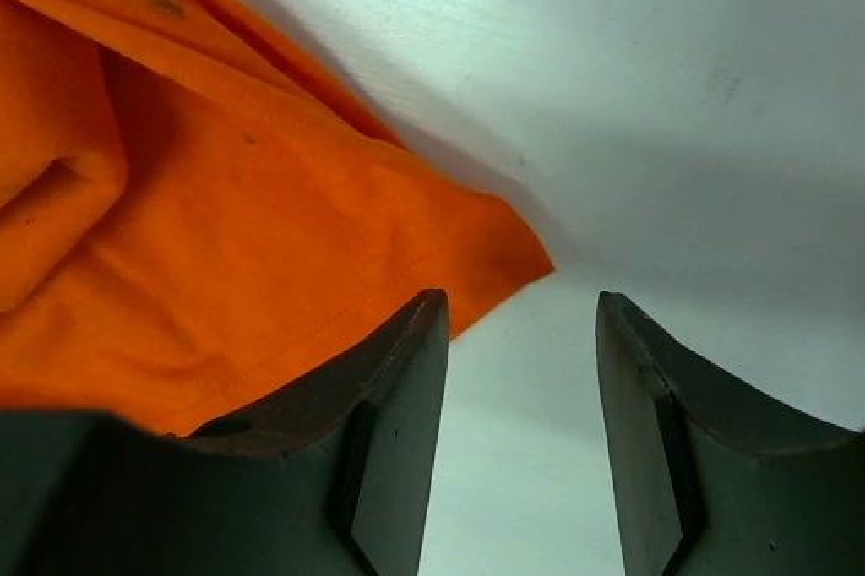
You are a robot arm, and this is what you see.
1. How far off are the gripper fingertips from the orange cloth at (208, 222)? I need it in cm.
8.7 cm away.
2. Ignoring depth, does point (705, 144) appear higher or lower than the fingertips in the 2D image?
Point (705, 144) is higher in the 2D image.
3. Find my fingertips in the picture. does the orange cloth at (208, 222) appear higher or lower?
In the picture, the orange cloth at (208, 222) appears higher than the fingertips.
